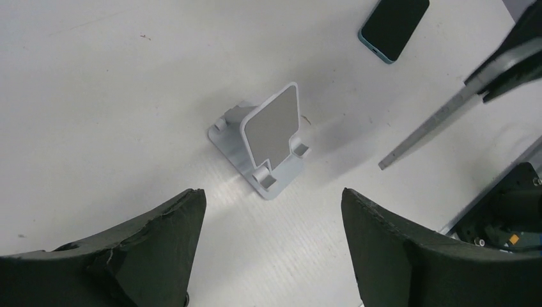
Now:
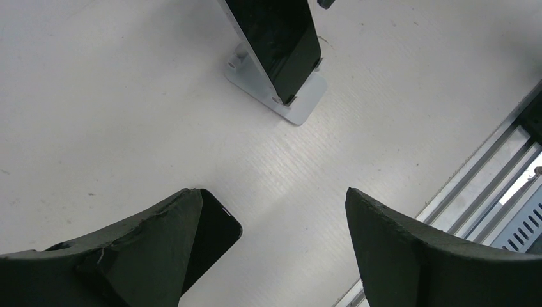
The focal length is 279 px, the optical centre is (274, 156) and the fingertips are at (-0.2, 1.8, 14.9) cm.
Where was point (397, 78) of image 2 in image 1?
[365, 171]
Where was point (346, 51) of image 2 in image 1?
[325, 136]
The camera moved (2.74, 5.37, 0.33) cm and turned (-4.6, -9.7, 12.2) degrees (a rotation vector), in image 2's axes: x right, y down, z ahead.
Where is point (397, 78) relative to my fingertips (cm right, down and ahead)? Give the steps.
Same point in image 1: (365, 171)
Lens distortion: small
With the camera's turn undone = (365, 171) rotated by (4.6, 9.7, -12.2) degrees = (420, 123)
Shift in y = 123 - 78 = 45 px
Pixels from centre = 123 - 156 = -33 px
Depth = (focal length * move down - pixels from centre * move ahead) / shift = (279 * 5.37 - (-33) * 0.33) / 45 = (1498.23 - (-10.89)) / 45 = 1509.12 / 45 = 33.5 cm
Right of the camera = (x - centre x) * depth / focal length = (397 - 274) * 33.5 / 279 = 14.8 cm
Down from the camera = (y - centre y) * depth / focal length = (78 - 156) * 33.5 / 279 = -9.4 cm
From the fingertips = (right, down, depth) - fingertips = (14.8, -9.4, 33.5) - (-0.2, 1.8, 14.9) = (15.0, -11.2, 18.6) cm
Would closing now pinch that exact spot? no
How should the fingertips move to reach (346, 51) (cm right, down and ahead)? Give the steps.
Same point in image 1: (325, 136)
Lens distortion: small
With the camera's turn undone = (325, 136) rotated by (4.6, 9.7, -12.2) degrees = (368, 96)
Shift in y = 96 - 51 = 45 px
Pixels from centre = 96 - 156 = -60 px
Depth = (focal length * move down - pixels from centre * move ahead) / shift = (279 * 5.37 - (-60) * 0.33) / 45 = (1498.23 - (-19.8)) / 45 = 1518.03 / 45 = 33.7 cm
Right of the camera = (x - centre x) * depth / focal length = (346 - 274) * 33.7 / 279 = 8.7 cm
Down from the camera = (y - centre y) * depth / focal length = (51 - 156) * 33.7 / 279 = -12.7 cm
From the fingertips = (right, down, depth) - fingertips = (8.7, -12.7, 33.7) - (-0.2, 1.8, 14.9) = (8.9, -14.5, 18.8) cm
Would closing now pinch that exact spot? no
